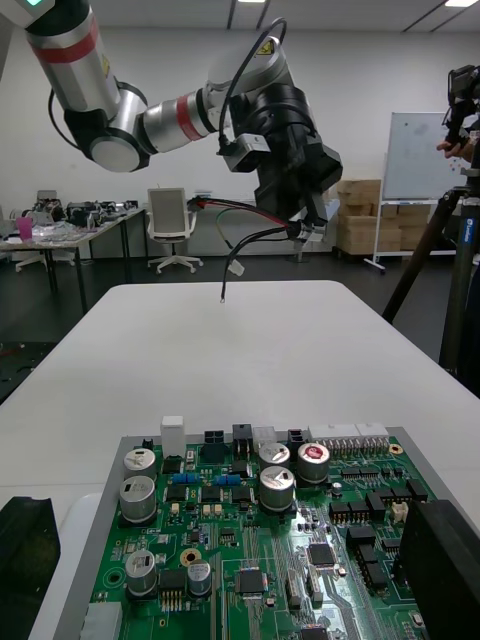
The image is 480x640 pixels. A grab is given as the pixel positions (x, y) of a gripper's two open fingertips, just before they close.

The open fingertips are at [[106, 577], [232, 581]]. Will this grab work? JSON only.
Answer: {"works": true}

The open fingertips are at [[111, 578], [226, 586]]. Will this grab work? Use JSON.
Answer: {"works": true}

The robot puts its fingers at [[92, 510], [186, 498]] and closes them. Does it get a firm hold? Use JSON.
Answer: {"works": true}

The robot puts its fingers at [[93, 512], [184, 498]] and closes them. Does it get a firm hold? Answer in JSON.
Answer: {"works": true}

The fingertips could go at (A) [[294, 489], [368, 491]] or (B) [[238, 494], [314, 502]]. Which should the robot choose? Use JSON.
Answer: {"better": "B", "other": "finger_hits_object"}

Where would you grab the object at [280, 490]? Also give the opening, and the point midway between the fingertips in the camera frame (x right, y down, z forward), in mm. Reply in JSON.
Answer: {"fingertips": [[248, 453], [300, 521]], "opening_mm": 55, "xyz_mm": [20, 89, 215]}

